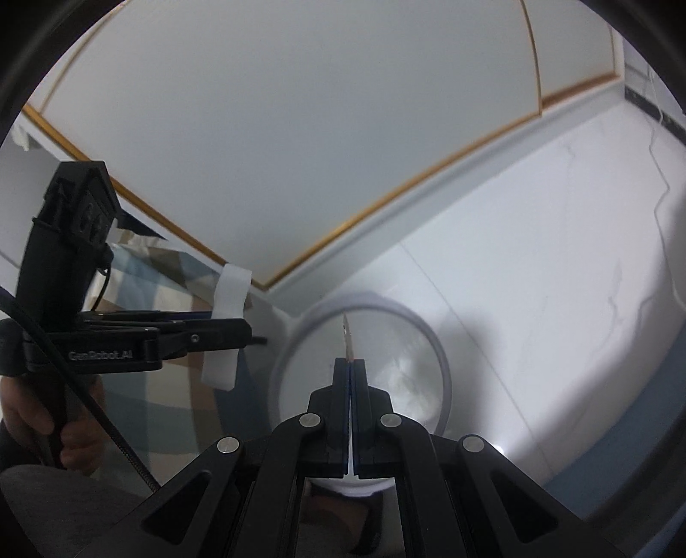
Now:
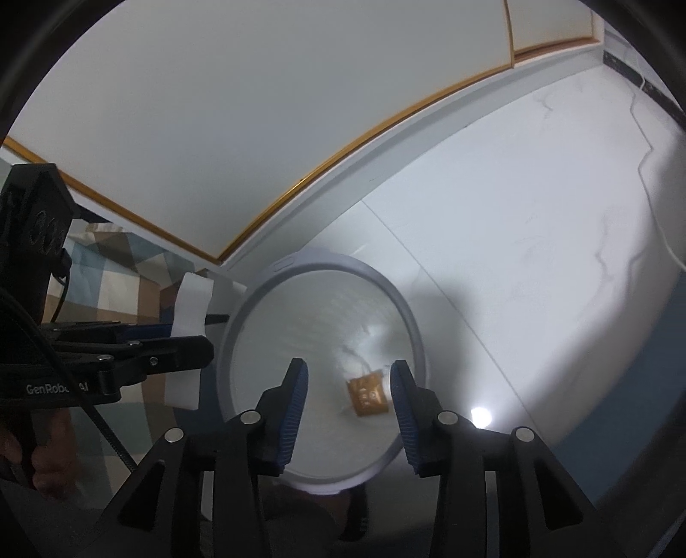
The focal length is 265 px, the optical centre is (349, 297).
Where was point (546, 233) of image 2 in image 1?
[562, 279]
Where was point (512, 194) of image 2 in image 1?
[533, 242]
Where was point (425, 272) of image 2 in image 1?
[453, 313]
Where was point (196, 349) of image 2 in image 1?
on the gripper
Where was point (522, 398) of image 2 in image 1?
[532, 428]
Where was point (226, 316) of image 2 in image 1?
[269, 341]
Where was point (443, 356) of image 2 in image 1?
[464, 388]
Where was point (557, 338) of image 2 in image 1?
[566, 374]
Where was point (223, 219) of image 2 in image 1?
[274, 251]
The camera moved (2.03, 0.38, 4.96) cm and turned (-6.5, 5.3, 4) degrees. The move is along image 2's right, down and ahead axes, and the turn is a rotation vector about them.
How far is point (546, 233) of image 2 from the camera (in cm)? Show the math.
Match in image 1: (562, 279)
Lens distortion: too large to triangulate
Depth ≈ 33.6 cm
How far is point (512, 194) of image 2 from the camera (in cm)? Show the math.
Match in image 1: (533, 242)
Lens distortion: too large to triangulate
Depth ≈ 37.5 cm
